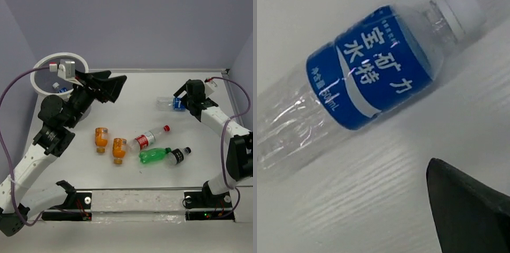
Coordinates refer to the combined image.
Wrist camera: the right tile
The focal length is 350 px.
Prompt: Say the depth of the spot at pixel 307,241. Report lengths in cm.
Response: 30.1 centimetres.

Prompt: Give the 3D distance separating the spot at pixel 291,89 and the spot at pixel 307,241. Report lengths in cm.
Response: 13.6 centimetres.

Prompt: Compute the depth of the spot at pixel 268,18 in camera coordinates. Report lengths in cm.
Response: 31.4 centimetres.

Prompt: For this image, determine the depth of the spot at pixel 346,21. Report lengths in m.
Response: 0.288 metres.

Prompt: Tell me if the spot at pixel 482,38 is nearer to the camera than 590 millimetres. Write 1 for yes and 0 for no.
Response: 1

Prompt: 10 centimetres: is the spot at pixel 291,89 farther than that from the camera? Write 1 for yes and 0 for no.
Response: 1

